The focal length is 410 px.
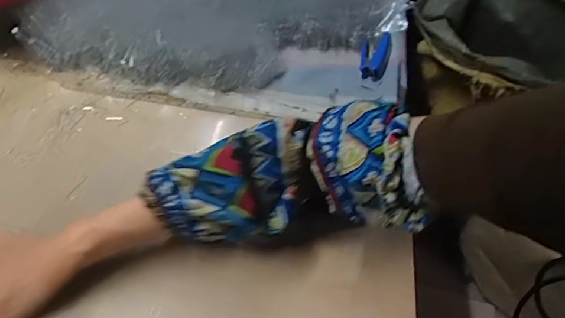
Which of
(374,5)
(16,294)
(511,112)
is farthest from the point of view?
(374,5)

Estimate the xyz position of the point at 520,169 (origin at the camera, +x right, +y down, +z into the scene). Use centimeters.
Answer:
(18.0, 0.8, 31.0)

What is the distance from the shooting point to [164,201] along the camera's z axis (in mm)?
335

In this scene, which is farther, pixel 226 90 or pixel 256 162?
pixel 226 90

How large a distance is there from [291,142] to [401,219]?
0.10 metres

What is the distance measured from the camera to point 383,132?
299 millimetres

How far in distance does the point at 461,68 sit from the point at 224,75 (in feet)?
1.40

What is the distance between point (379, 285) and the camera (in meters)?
0.38

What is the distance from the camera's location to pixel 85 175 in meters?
0.45

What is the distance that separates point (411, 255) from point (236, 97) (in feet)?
0.97

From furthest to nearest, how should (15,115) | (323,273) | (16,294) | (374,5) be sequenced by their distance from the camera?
(374,5) > (15,115) > (323,273) > (16,294)

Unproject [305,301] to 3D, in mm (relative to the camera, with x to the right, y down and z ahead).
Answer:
(21, 129, 373)

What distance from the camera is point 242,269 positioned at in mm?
384

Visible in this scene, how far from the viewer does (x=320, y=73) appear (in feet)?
1.98

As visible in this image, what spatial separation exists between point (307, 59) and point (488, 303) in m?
0.85

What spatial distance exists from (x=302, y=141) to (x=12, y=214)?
301mm

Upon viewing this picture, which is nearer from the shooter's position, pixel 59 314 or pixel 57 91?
pixel 59 314

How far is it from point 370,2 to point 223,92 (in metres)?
0.29

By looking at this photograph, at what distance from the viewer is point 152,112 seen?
524 millimetres

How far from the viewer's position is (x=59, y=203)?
42.7 cm

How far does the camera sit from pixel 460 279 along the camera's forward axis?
111.3 centimetres

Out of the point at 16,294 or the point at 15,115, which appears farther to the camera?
the point at 15,115

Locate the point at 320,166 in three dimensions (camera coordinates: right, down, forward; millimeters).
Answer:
(30, 6, 329)
